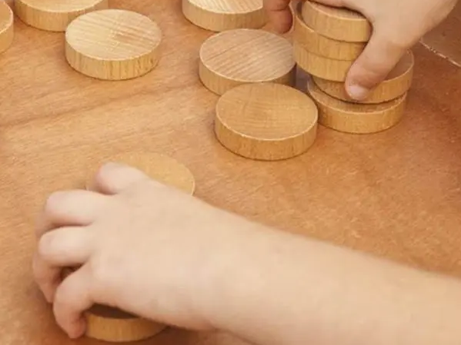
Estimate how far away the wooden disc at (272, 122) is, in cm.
103.5
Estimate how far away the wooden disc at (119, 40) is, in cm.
108.0
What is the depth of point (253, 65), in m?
1.08
